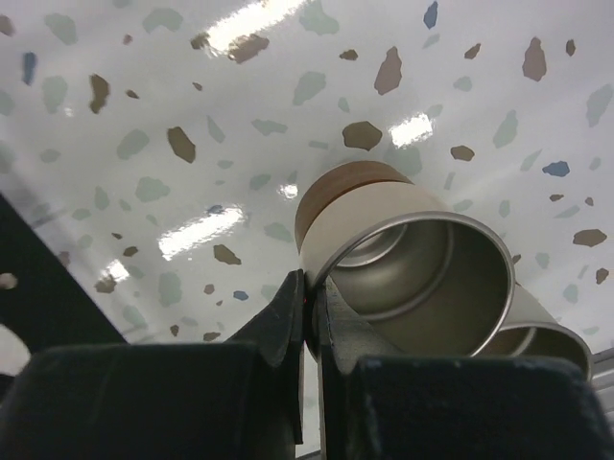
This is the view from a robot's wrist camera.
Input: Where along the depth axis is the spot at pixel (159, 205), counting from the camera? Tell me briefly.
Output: The estimated depth of the spot at pixel (159, 205) from the camera is 22.0 centimetres.
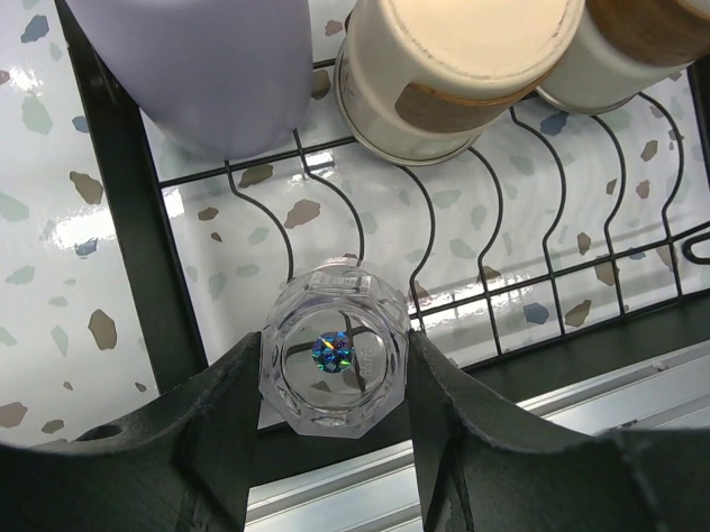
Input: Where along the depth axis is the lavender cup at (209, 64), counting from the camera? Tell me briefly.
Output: The estimated depth of the lavender cup at (209, 64) from the camera is 11.9 centimetres.
